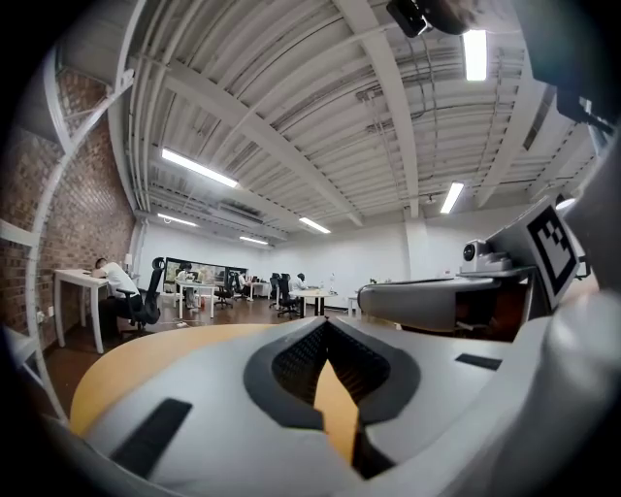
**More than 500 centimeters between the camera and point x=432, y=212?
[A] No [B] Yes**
A

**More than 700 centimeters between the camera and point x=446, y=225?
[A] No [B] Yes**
A

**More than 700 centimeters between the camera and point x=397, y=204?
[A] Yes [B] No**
B

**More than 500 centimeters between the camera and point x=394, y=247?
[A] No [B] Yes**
A

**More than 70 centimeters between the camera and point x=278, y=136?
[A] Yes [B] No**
A

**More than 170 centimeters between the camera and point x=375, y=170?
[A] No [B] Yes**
B

